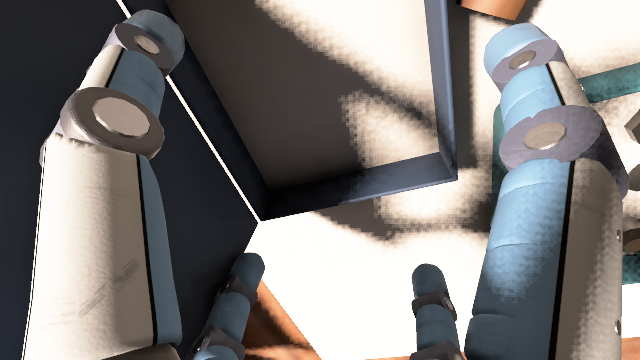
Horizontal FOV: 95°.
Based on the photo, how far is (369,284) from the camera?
11.51 inches

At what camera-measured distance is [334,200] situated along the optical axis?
19.1 cm

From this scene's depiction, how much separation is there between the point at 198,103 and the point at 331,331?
31.1 centimetres

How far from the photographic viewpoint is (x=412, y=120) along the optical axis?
0.18 m

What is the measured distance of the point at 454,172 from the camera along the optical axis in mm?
169

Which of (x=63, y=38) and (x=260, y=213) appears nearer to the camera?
(x=63, y=38)

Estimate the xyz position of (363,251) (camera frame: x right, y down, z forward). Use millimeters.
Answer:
(39, 64, 262)

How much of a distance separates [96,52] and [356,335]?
36.8 centimetres

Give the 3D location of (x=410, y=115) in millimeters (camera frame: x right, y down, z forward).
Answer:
(56, -40, 181)

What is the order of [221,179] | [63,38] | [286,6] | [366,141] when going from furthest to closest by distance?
1. [366,141]
2. [221,179]
3. [286,6]
4. [63,38]

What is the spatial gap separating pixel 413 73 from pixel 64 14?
0.512ft

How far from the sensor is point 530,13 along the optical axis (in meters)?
0.14

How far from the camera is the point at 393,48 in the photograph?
158mm

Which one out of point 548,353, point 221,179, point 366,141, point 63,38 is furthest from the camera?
point 366,141

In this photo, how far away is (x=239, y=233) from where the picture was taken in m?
0.18

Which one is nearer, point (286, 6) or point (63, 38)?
point (63, 38)

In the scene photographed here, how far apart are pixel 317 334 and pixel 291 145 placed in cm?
27.1

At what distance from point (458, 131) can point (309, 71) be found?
10.1cm

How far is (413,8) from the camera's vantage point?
0.15 m

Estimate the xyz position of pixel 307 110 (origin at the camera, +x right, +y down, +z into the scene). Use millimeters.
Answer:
(-8, -43, 182)

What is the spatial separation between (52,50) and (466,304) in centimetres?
36.4

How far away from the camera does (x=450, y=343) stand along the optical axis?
12.1cm

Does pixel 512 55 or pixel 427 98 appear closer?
pixel 512 55
